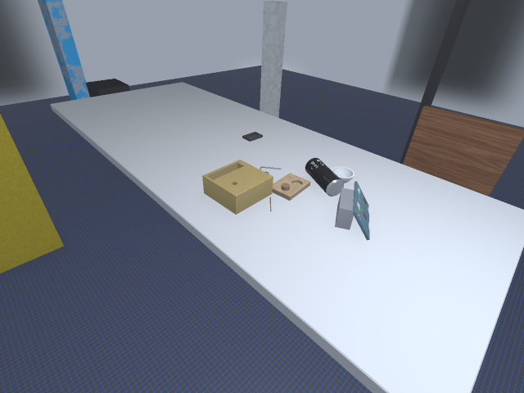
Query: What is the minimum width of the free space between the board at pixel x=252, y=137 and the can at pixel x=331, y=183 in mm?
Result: around 279 millimetres
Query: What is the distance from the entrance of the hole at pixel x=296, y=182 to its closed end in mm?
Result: around 8 millimetres
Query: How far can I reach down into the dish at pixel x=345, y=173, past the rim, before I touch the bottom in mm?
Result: around 20 millimetres
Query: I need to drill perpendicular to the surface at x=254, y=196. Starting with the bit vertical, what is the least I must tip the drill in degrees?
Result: around 90 degrees
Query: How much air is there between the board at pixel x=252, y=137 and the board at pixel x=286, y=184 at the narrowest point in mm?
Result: around 268 millimetres
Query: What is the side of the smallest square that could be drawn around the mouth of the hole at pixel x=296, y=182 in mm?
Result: around 31 millimetres
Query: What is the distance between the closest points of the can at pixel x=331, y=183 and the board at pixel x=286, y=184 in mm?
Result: around 12 millimetres
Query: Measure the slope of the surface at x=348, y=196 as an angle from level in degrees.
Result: around 0 degrees
